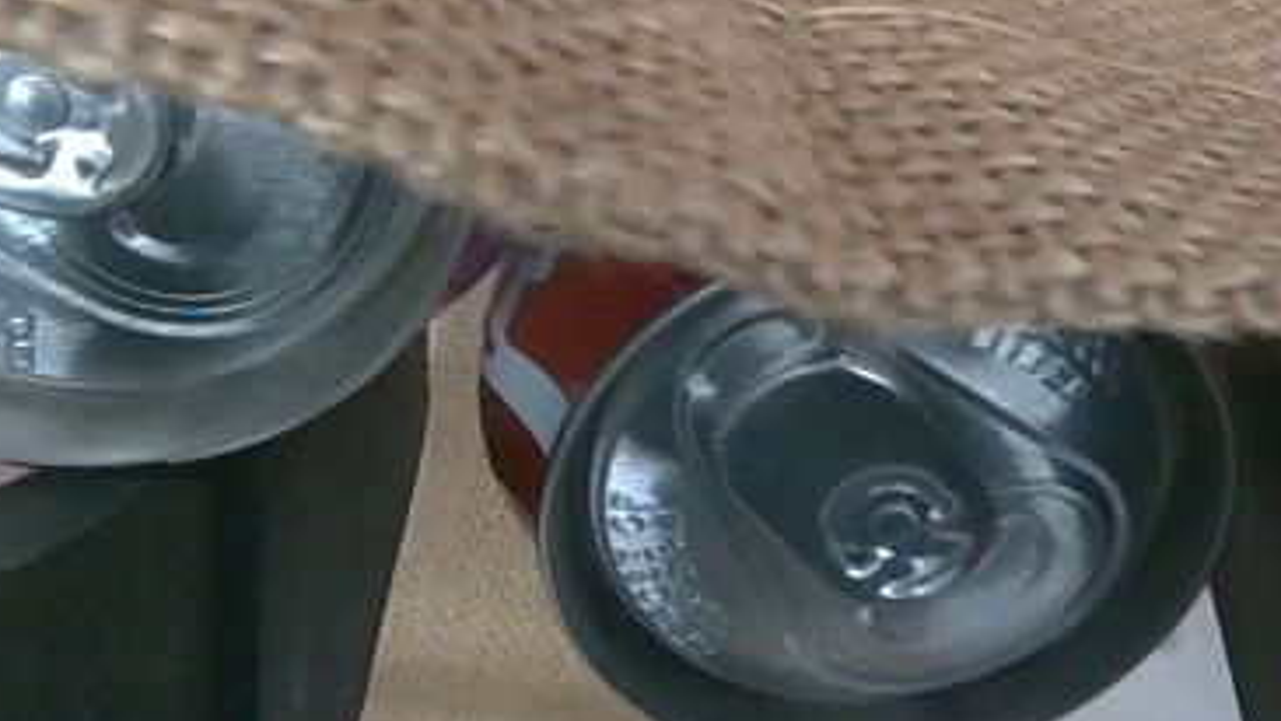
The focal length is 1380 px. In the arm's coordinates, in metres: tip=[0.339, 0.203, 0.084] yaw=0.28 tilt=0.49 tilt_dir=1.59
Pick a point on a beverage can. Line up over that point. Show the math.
Beverage can: pixel (834, 551)
Spot straight below the gripper: (797, 314)
Gap right in the image ≈ -0.002 m
Gap up in the image ≈ 0.003 m
Image right, in the arm's axes = (cos(yaw), sin(yaw)) = (cos(0.28), sin(0.28)) = (0.961, 0.276)
Image up, in the arm's axes = (-sin(yaw), cos(yaw)) = (-0.276, 0.961)
Move = gap right × image right + gap up × image up = -0.002 × (0.961, 0.276) + 0.003 × (-0.276, 0.961) = (-0.003, 0.002) m
Goal = tip + move = (0.339, 0.203) + (-0.003, 0.002) = (0.336, 0.205) m
Length of the move = √((-0.003)² + 0.002²) = 0.004 m
Lined up before the move (within 0.02 m)? 0.004 < 0.02, so yes
